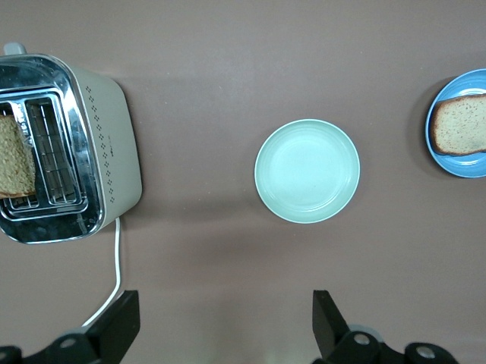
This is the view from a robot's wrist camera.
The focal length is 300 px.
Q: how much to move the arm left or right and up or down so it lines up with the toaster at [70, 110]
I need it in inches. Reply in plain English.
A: Adjust 8 inches left and 5 inches up.
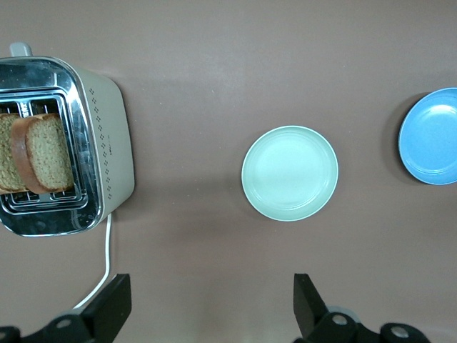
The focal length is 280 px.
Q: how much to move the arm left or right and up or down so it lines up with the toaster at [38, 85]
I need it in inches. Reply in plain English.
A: Adjust 10 inches left and 6 inches up.
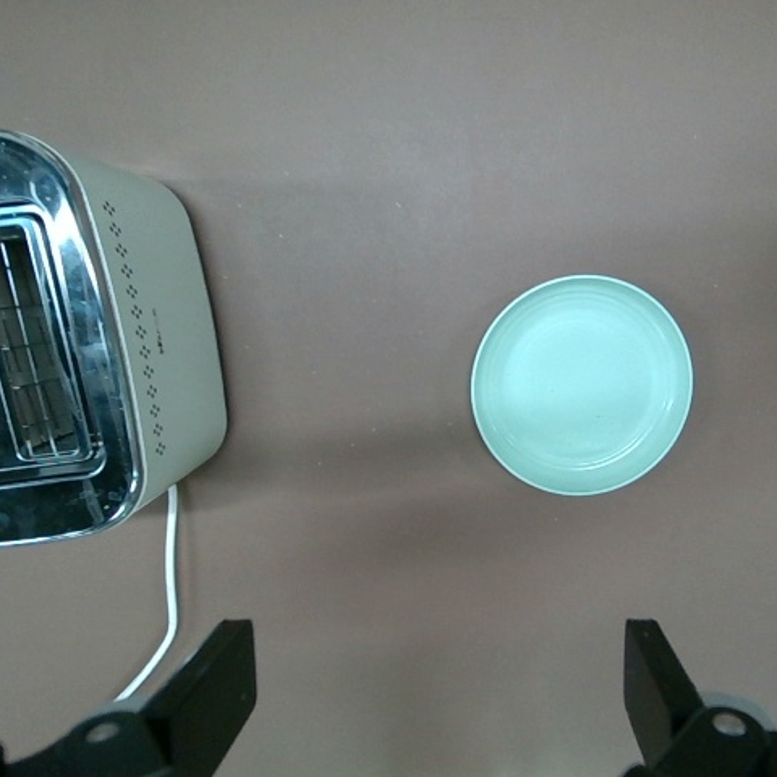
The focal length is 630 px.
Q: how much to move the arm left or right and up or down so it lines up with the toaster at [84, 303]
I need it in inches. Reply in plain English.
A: Adjust 9 inches left and 4 inches up.
